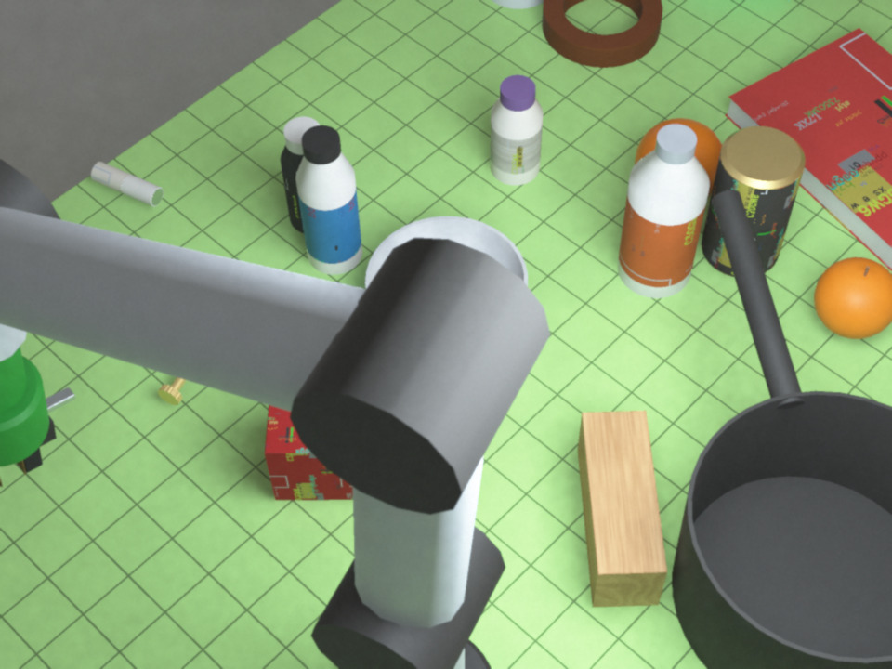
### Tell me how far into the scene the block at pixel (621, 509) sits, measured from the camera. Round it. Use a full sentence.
The range from the camera to the block at pixel (621, 509) is 101 cm.

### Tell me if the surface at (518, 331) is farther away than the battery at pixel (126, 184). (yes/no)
no

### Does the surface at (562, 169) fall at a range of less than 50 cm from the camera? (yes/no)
no

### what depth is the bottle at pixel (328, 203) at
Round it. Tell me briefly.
The bottle at pixel (328, 203) sits 113 cm from the camera.

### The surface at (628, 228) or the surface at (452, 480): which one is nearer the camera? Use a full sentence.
Of the surface at (628, 228) and the surface at (452, 480), nearest the camera position is the surface at (452, 480).

